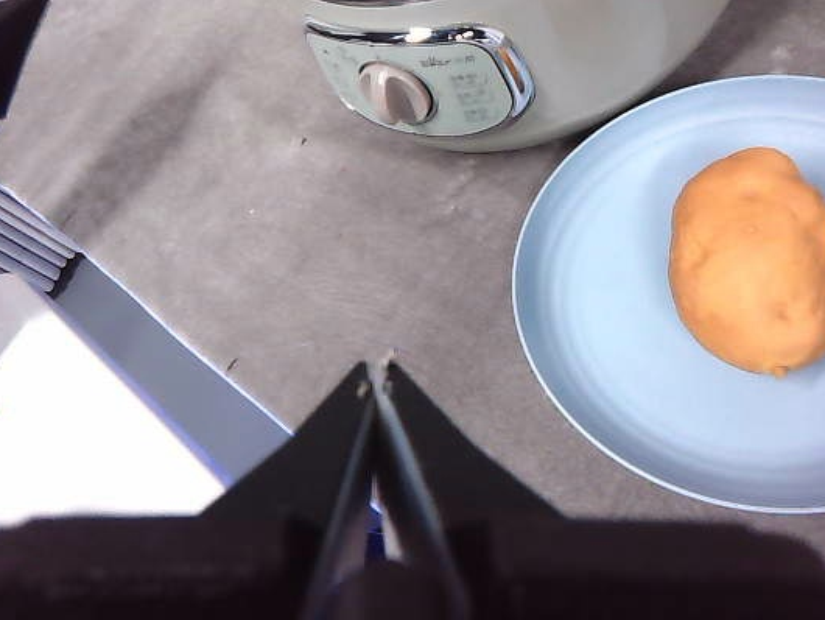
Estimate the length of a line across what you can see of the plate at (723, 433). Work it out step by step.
Real span ≈ 19.1 cm
Edge pixels: (688, 88), (688, 494)
Span in the image = 494 - 88 = 406 px
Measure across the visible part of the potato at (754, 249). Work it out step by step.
Real span ≈ 9.0 cm
Edge pixels: (754, 148), (754, 371)
Span in the image = 371 - 148 = 223 px
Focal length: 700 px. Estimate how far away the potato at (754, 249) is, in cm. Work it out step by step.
Distance from the camera = focal length × real span / span in the image = 700 × 9.0 / 223 = 28.3 cm
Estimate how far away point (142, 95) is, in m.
0.575
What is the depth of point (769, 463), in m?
0.279
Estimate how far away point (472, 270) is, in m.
0.380
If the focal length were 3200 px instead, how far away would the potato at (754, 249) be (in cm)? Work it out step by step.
Distance from the camera = focal length × real span / span in the image = 3200 × 9.0 / 223 = 129.1 cm
